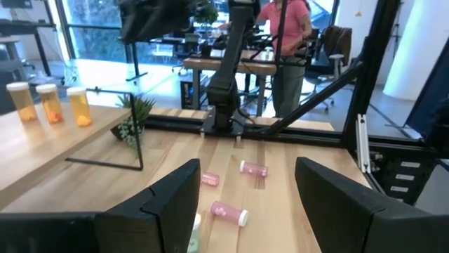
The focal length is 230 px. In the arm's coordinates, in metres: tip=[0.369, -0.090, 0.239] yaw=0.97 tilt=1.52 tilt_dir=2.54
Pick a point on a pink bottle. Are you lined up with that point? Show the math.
Pink bottle: pixel (236, 215)
Spot straight below the gripper: below the image
Offset right in the image ~ 0.021 m
Offset up in the image ~ 0.207 m
Image right, in the arm's axes = (cos(yaw), sin(yaw)) = (cos(0.97), sin(0.97)) = (0.565, 0.825)
Image up, in the arm's axes = (-sin(yaw), cos(yaw)) = (-0.825, 0.565)
Move = offset right * image right + offset up * image up = 0.021 * (0.565, 0.825) + 0.207 * (-0.825, 0.565) = (-0.159, 0.134) m
New position = tip + move = (0.369, -0.090) + (-0.159, 0.134) = (0.210, 0.044) m
Distance to move = sqrt((-0.159)**2 + 0.134**2) = 0.208 m
Lined up (within 0.02 m)? 0.208 >= 0.02, so no
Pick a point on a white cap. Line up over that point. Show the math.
White cap: pixel (16, 86)
Spot straight below the gripper: below the image
Offset right in the image ~ -0.342 m
Offset up in the image ~ 0.260 m
Image right, in the arm's axes = (cos(yaw), sin(yaw)) = (cos(0.97), sin(0.97)) = (0.565, 0.825)
Image up, in the arm's axes = (-sin(yaw), cos(yaw)) = (-0.825, 0.565)
Move = offset right * image right + offset up * image up = -0.342 * (0.565, 0.825) + 0.260 * (-0.825, 0.565) = (-0.408, -0.135) m
New position = tip + move = (0.369, -0.090) + (-0.408, -0.135) = (-0.039, -0.225) m
Distance to move = sqrt((-0.408)**2 + (-0.135)**2) = 0.430 m
Already lined up (within 0.02 m)? 0.430 >= 0.02, so no
